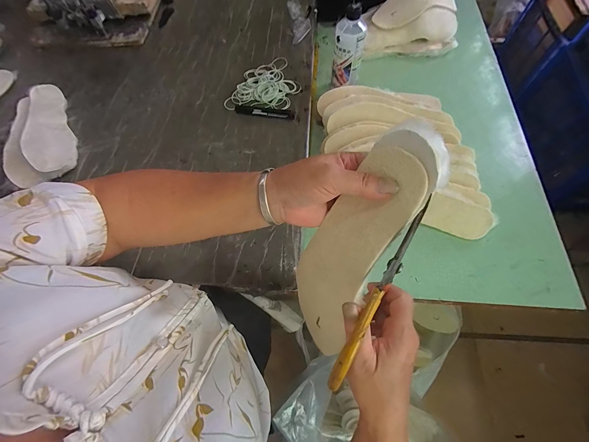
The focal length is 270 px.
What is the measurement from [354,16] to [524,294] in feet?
2.020

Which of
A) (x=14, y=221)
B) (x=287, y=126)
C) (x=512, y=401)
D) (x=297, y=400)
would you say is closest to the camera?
(x=14, y=221)

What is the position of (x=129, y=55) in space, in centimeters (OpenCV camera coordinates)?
(-46.6, -46.7, 75.8)

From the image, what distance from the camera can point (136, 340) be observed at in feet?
0.788

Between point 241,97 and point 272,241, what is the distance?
0.379 meters

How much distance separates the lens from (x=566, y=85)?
3.942 feet

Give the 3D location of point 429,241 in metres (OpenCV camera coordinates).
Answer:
(0.261, 0.039, 0.520)

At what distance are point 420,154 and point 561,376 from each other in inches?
53.91

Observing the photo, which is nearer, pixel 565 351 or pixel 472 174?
pixel 472 174

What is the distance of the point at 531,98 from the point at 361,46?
1340 millimetres

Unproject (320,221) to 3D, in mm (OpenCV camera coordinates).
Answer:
(27, 1, 283)

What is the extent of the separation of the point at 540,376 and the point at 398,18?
1.347 metres

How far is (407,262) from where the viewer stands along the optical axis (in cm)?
50.7

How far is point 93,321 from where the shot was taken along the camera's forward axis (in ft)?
0.703

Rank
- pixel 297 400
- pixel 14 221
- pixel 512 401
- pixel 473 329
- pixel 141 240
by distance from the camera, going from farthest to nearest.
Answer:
pixel 473 329
pixel 512 401
pixel 297 400
pixel 141 240
pixel 14 221

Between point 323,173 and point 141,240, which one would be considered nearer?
point 323,173

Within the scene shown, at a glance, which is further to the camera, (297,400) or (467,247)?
(297,400)

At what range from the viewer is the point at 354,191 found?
0.239 meters

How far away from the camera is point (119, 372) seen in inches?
8.64

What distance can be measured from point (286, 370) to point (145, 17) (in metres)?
1.236

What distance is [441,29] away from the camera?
28.20 inches

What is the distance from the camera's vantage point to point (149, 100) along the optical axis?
67.2cm

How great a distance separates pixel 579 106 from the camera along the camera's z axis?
114.5 centimetres
